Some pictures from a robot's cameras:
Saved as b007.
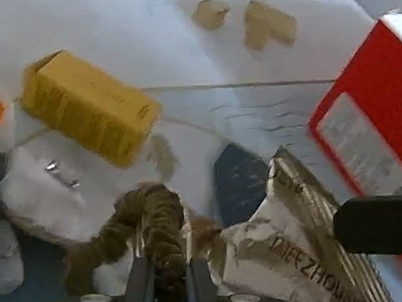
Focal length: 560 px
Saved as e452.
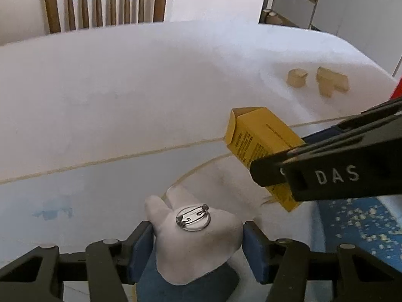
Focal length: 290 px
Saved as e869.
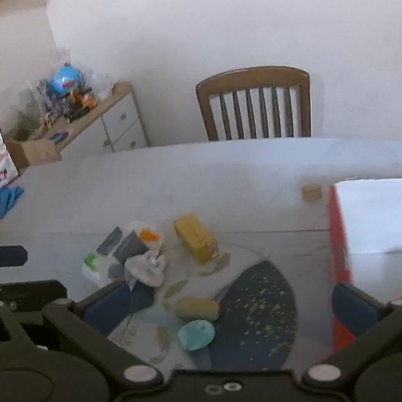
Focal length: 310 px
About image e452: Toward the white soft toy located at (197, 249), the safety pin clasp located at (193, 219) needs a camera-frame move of 0.002m to the right, 0.014m down and 0.007m back.
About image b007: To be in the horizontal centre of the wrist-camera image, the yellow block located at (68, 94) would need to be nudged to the right.
